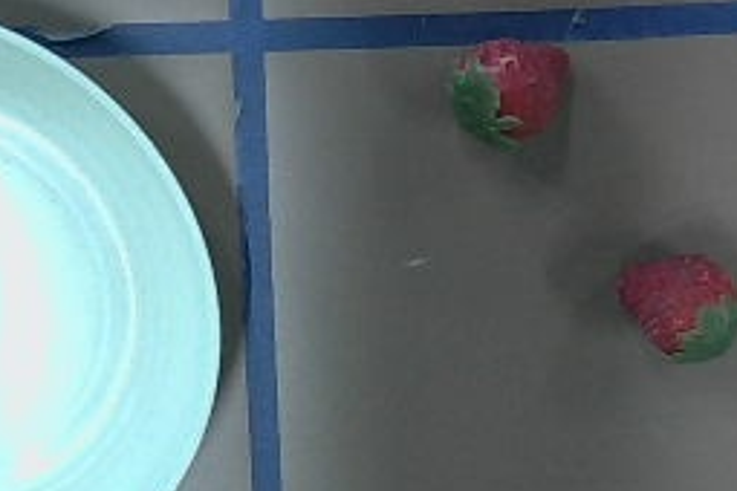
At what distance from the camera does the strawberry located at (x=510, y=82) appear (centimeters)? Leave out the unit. 37.9
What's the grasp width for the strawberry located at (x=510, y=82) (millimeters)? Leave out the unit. 32
